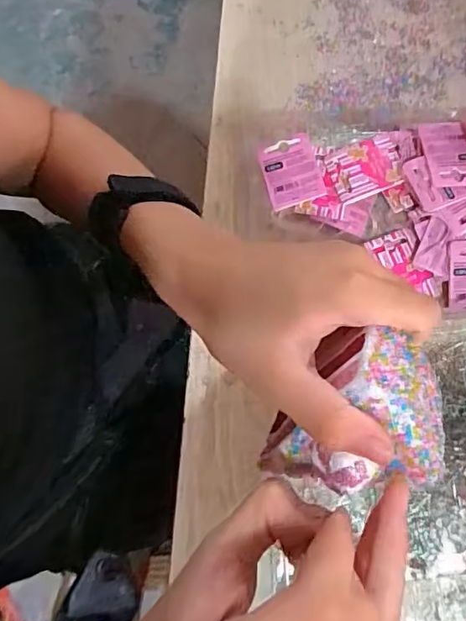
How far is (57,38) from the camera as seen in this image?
4.394ft

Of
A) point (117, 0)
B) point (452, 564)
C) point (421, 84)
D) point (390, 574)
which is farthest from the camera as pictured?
point (117, 0)

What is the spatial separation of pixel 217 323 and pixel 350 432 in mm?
77

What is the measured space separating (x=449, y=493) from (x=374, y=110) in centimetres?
30.5

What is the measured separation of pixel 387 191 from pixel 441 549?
0.845 feet

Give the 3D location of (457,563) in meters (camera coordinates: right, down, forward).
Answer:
(0.157, 0.169, 0.341)

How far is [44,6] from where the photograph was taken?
1.36 m

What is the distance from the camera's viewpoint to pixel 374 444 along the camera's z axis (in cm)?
19.5

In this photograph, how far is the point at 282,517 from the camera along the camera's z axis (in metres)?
0.21

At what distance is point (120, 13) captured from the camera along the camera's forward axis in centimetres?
129.6

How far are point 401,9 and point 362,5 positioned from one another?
3.8 centimetres

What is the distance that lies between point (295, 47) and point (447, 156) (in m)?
0.18

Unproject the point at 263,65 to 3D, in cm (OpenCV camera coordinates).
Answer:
(2.9, -22.4, 42.0)

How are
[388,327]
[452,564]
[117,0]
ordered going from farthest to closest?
1. [117,0]
2. [452,564]
3. [388,327]

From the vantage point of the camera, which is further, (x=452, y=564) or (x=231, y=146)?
(x=231, y=146)

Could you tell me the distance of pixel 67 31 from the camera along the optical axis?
4.364 ft

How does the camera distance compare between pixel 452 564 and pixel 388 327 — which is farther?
pixel 452 564

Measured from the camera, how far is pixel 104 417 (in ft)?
1.42

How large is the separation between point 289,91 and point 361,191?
122 mm

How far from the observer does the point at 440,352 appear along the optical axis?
1.140 ft

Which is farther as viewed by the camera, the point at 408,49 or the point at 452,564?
the point at 408,49

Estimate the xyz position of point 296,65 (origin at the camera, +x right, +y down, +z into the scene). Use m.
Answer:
(0.058, -0.223, 0.410)

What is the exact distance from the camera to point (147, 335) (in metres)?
0.42
